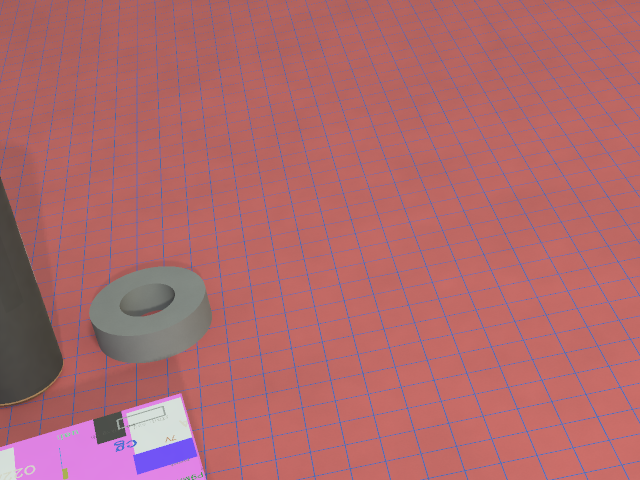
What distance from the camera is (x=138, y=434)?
0.531 meters

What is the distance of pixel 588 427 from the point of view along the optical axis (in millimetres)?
574

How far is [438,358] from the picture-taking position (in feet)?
2.084

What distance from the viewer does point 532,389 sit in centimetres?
60.3

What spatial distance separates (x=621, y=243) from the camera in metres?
0.697

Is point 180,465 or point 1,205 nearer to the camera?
point 180,465

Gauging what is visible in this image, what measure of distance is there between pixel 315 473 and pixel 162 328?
13.6 cm

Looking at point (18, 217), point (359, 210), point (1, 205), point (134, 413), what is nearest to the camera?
point (134, 413)

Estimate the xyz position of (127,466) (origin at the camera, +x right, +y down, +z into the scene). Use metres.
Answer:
(-0.081, 0.095, 0.514)

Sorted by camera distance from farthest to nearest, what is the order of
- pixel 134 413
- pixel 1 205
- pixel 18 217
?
pixel 18 217, pixel 1 205, pixel 134 413

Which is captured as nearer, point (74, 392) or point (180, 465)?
point (180, 465)

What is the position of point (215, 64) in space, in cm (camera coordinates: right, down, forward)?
(-8.6, -14.5, 100.7)

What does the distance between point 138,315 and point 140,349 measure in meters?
0.047

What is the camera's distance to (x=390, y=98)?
2.959 ft

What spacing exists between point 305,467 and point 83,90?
1.701ft

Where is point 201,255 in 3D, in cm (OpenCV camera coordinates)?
(-7.4, 1.0, 75.8)

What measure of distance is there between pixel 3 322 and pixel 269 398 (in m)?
0.143

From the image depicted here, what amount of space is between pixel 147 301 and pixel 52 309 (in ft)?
0.213

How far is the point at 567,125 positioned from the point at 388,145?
122mm

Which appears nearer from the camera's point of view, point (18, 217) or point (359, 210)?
point (359, 210)

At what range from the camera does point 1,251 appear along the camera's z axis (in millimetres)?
615

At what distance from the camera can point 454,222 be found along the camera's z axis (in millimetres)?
744

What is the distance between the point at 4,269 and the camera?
24.39 inches
